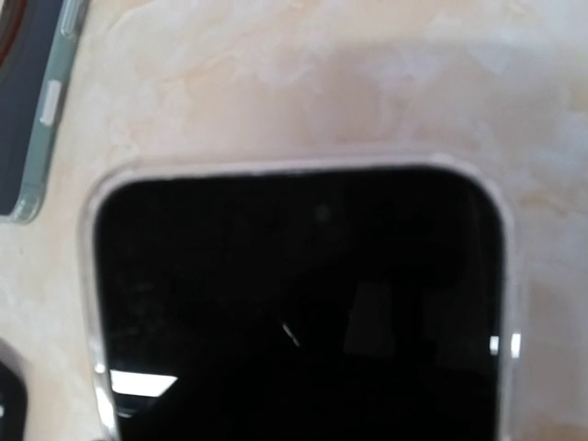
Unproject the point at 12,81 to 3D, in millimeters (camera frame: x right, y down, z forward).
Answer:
(-131, -66, 197)

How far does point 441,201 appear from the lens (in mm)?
109

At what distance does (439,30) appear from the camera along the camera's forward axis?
0.115m

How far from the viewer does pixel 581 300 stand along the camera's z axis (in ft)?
0.298

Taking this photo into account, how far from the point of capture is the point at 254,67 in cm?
14.2

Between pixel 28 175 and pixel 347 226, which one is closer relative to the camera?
pixel 347 226

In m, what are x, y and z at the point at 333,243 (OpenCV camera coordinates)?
(0.011, 0.006, 0.120)

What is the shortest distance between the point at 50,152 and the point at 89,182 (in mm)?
32

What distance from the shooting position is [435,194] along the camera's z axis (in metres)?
0.110

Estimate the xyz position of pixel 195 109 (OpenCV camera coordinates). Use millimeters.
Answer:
(-31, -37, 151)

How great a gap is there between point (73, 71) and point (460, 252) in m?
0.175

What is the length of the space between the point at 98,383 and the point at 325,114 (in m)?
0.120

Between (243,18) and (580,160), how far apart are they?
110 mm

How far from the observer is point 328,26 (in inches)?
5.17

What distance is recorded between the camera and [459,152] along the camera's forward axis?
0.108 m

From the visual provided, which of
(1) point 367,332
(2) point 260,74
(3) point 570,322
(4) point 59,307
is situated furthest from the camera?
(4) point 59,307

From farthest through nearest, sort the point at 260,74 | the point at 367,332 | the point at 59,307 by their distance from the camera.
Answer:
the point at 59,307, the point at 260,74, the point at 367,332

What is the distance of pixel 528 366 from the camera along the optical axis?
9.4 cm

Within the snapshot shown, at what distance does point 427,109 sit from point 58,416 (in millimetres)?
170

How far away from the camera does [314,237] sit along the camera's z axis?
12.3cm

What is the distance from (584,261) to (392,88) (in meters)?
0.063

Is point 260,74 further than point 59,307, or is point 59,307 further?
point 59,307

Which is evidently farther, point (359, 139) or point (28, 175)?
point (28, 175)
